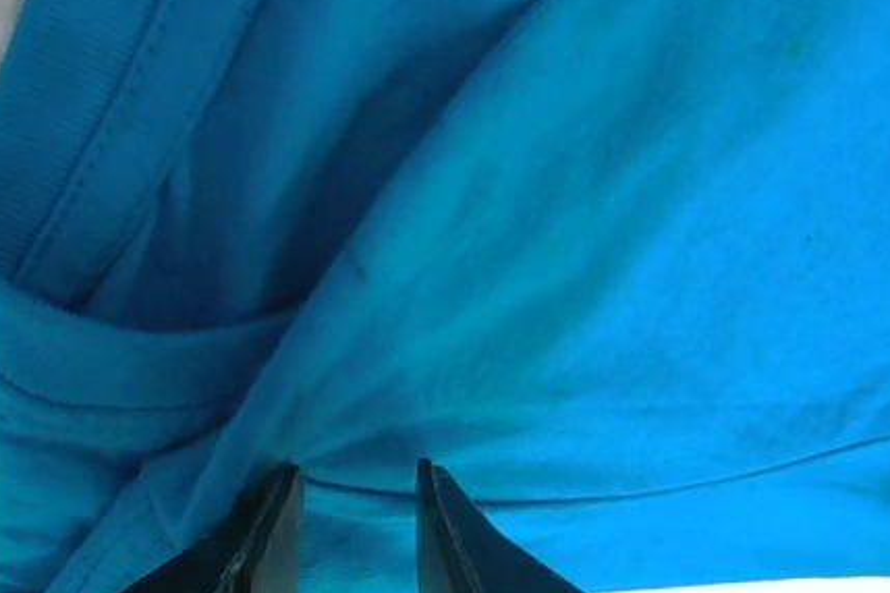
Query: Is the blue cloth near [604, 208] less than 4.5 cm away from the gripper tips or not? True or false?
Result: False
